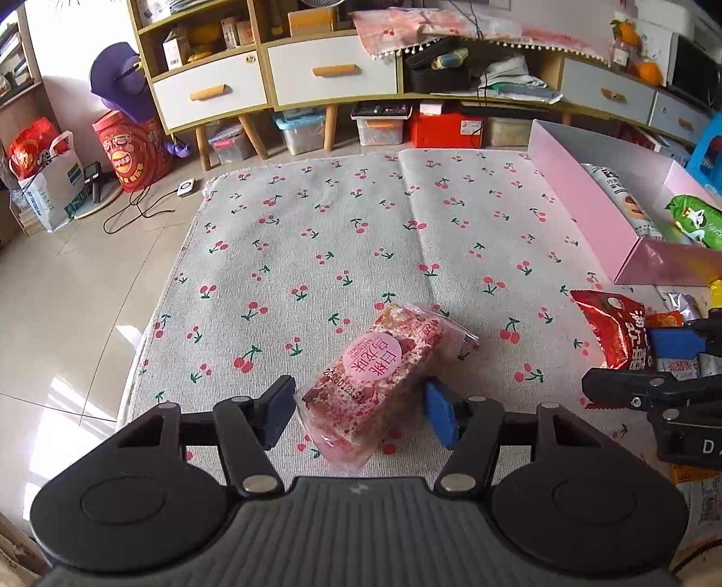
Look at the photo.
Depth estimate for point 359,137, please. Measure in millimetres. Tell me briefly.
The depth of point 359,137 is 1008 millimetres.
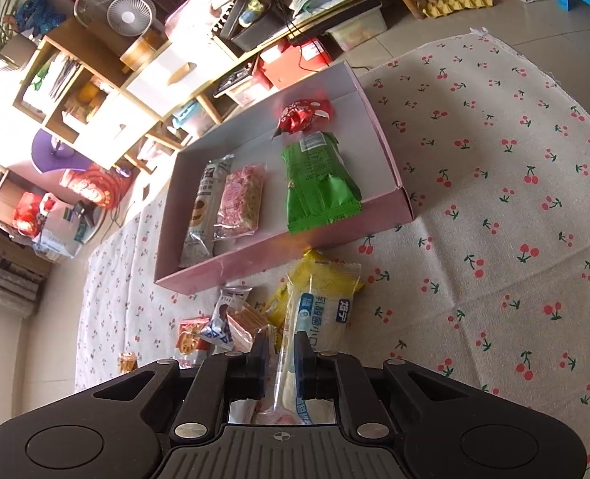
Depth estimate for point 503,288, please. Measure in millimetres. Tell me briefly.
The depth of point 503,288 is 171 millimetres.
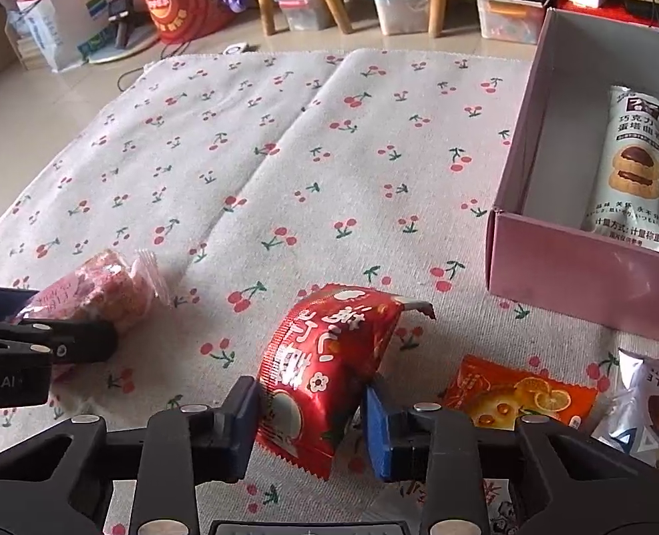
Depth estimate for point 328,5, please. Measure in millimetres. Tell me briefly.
The depth of point 328,5 is 1078 millimetres.
